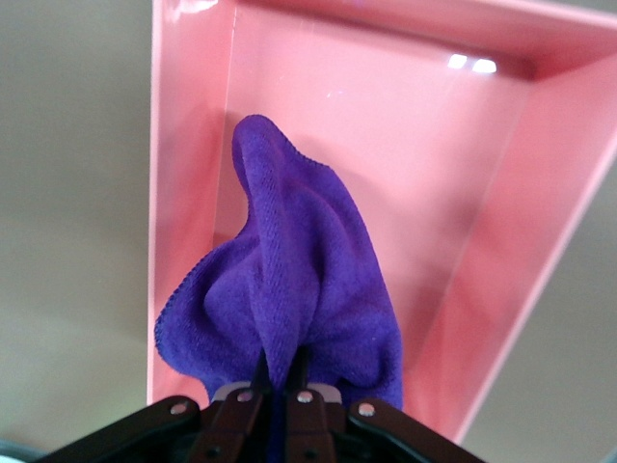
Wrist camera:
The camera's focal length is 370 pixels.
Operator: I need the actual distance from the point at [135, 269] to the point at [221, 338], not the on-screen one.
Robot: 25.1 centimeters or so.
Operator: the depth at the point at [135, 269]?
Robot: Depth: 36.0 centimeters.
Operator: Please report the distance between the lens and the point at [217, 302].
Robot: 15.0 centimeters, roughly.
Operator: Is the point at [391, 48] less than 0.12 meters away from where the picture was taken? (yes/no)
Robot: no
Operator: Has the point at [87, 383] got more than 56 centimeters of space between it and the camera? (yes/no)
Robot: no
